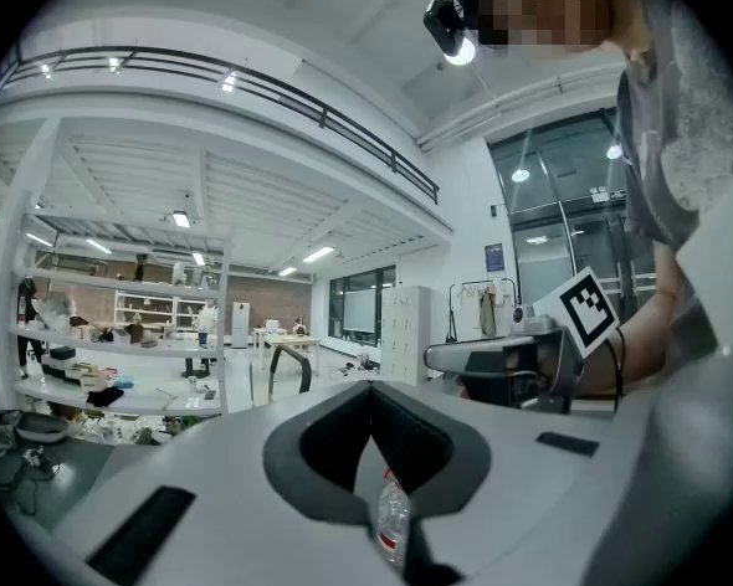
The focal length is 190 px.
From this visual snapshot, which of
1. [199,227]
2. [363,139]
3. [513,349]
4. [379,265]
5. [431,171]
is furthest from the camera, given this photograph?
[379,265]

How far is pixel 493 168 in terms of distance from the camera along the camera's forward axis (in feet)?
8.843

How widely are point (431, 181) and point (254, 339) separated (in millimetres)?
6182

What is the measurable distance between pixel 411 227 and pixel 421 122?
3022mm

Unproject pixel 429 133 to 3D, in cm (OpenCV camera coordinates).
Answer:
(136.9, -346.7, 322.2)

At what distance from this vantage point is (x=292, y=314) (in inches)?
234.00

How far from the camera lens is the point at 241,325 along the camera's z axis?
5.331m

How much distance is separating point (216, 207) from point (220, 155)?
51.32 inches

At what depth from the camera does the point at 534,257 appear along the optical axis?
2.485m

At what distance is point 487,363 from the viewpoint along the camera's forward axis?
14.7cm

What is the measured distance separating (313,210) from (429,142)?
10.542 ft

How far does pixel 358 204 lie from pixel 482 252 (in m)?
2.217

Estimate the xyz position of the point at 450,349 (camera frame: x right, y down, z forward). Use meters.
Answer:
(0.081, 0.055, 0.171)

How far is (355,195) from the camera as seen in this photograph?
199.7 centimetres

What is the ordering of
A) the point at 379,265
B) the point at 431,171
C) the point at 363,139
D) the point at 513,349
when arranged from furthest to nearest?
the point at 379,265, the point at 431,171, the point at 363,139, the point at 513,349

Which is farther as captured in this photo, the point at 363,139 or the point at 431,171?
the point at 431,171

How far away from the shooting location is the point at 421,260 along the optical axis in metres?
3.813

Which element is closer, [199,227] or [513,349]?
[513,349]

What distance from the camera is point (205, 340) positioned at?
48.25 inches

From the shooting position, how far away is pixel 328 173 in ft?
5.397

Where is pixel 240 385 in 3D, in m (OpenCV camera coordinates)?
(-2.180, 1.620, 2.726)

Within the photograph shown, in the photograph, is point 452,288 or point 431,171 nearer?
point 452,288

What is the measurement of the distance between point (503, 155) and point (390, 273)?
375.3 centimetres
